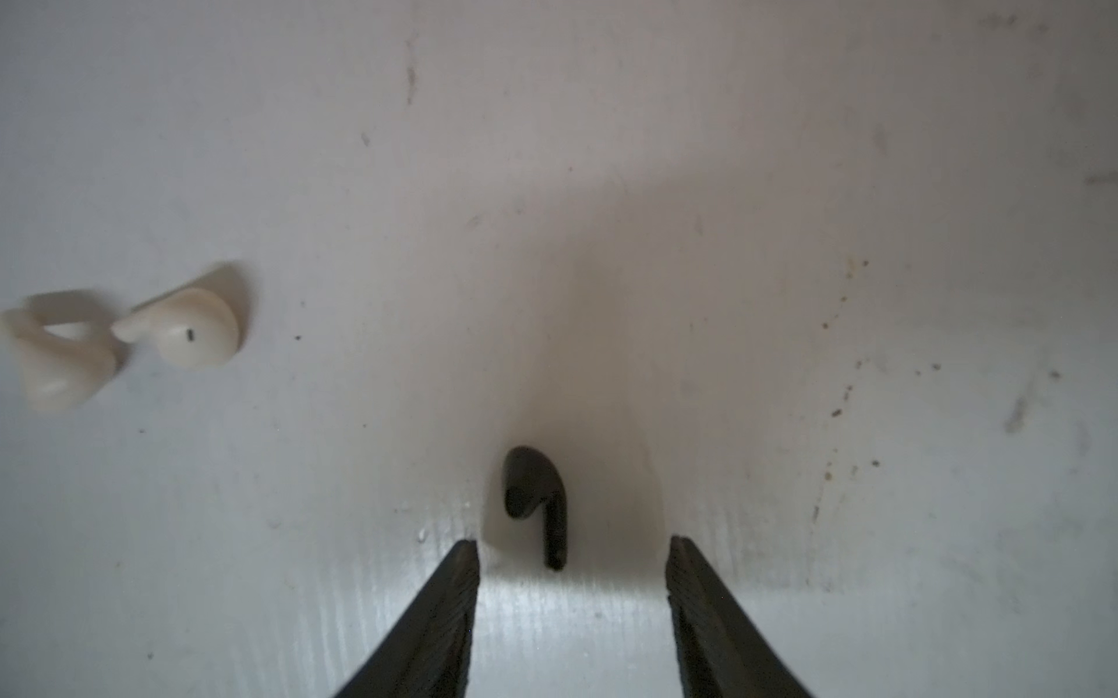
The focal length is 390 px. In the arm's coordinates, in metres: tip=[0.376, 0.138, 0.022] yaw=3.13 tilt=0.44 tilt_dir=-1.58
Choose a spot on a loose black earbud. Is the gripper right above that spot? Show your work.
Loose black earbud: pixel (537, 495)
Where the gripper would land: (569, 539)
Error right in the picture ≈ -0.008 m
Error up in the picture ≈ 0.012 m
Picture right, in the arm's axes = (cos(yaw), sin(yaw)) = (cos(3.13), sin(3.13)) = (-1.000, 0.012)
Picture up, in the arm's axes = (-sin(yaw), cos(yaw)) = (-0.012, -1.000)
Move = error right × picture right + error up × picture up = -0.008 × (-1.000, 0.012) + 0.012 × (-0.012, -1.000) = (0.008, -0.012) m
New position = tip + move = (0.376, 0.138) + (0.008, -0.012) = (0.384, 0.126) m
Distance to move = √(0.008² + (-0.012)²) = 0.014 m
Lined up (within 0.02 m)? 0.014 < 0.02, so yes
